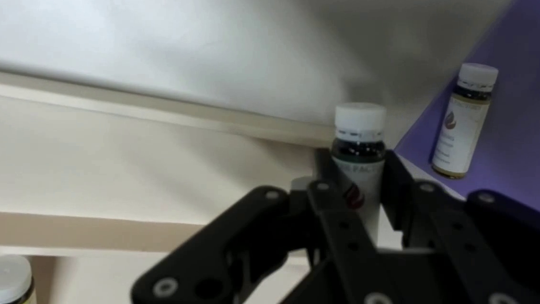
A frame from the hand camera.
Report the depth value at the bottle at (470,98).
22.2 centimetres.
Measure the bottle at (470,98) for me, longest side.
7.6 centimetres.
